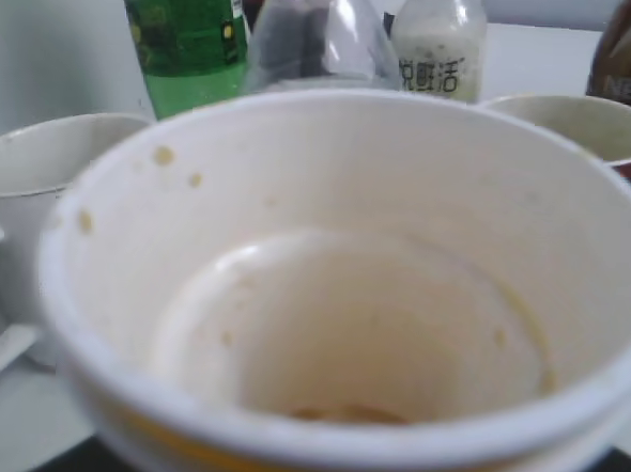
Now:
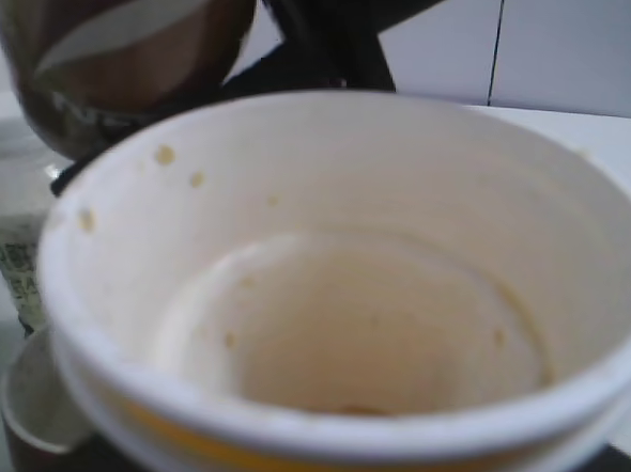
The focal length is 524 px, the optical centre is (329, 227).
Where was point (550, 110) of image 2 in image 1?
out of view
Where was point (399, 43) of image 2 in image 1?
out of view
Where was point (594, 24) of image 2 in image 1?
out of view
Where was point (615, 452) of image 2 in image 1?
on the gripper
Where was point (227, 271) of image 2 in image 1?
moved
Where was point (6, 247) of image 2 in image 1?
[417, 65]
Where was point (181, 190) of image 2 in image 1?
moved
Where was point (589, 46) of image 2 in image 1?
out of view
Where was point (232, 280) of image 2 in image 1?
moved
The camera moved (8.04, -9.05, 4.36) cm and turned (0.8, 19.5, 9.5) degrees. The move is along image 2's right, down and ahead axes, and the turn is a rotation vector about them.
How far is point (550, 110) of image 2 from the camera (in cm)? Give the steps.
In image 1: out of view, so can't triangulate
Depth ≈ 61.8 cm
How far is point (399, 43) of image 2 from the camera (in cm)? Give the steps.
In image 1: out of view, so can't triangulate
Depth ≈ 63.8 cm
